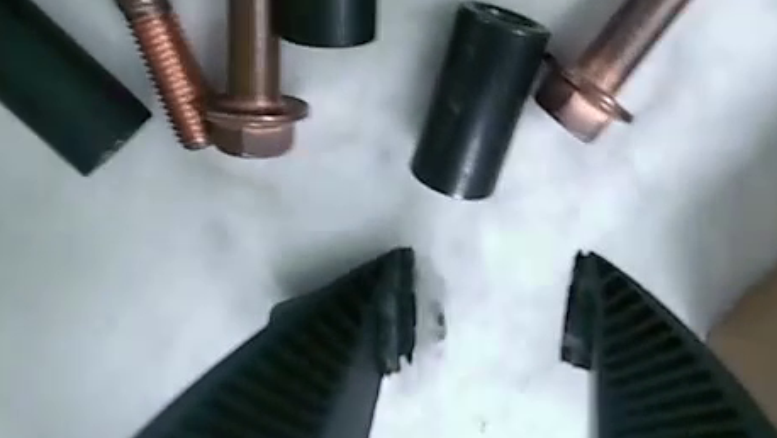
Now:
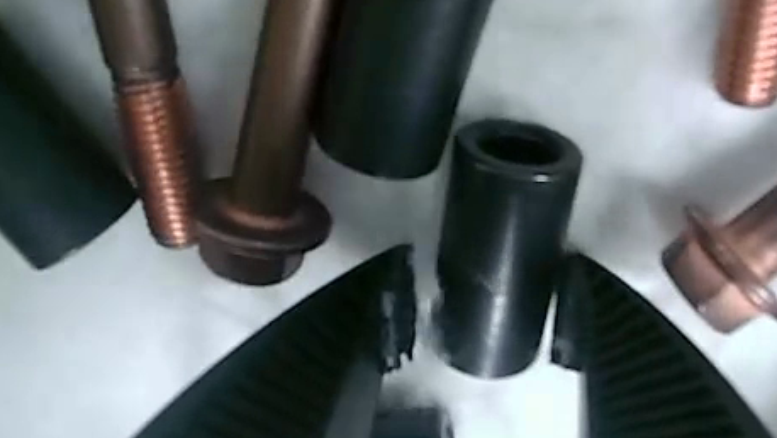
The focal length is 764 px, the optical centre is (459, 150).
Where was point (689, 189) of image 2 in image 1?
[562, 32]
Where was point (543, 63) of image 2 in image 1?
out of view
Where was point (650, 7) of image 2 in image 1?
out of view
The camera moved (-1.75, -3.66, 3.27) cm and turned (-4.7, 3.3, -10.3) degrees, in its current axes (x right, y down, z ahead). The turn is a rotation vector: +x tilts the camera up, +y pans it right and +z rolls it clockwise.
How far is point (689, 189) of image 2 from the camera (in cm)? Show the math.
In image 1: (562, 32)
Lens distortion: small
Corrected for the turn = (562, 32) rotated by (4.7, -3.3, 10.3) degrees = (544, -15)
Shift in y = -15 - 189 = -204 px
Pixels from centre = -15 - 150 = -165 px
Depth = (focal length * move down - pixels from centre * move ahead) / shift = (764 * (-3.66) - (-165) * 3.27) / (-204) = (-2796.24 - (-539.55)) / (-204) = -2256.69 / (-204) = 11.1 cm
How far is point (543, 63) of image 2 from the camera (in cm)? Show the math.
In image 1: out of view, so can't triangulate
Depth by eye ≈ 10.4 cm
